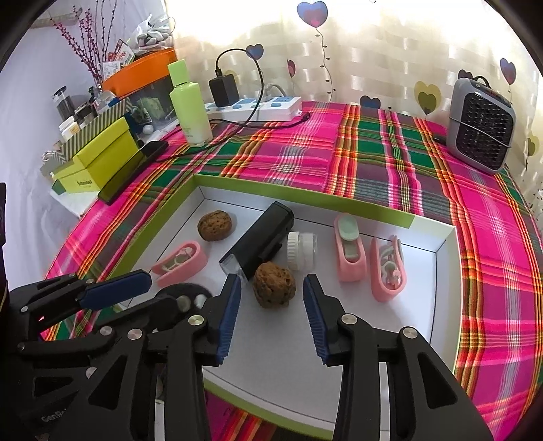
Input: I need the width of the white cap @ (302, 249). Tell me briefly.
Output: Somewhere near 1.8 cm.
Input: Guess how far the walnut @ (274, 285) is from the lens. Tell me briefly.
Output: Roughly 12.1 cm from the viewpoint.
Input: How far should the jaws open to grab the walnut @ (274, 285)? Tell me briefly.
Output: Approximately 2.7 cm.
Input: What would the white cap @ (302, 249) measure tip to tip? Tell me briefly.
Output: Around 2.6 cm long.
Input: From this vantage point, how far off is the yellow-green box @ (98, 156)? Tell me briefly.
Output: Looks like 29.8 cm.
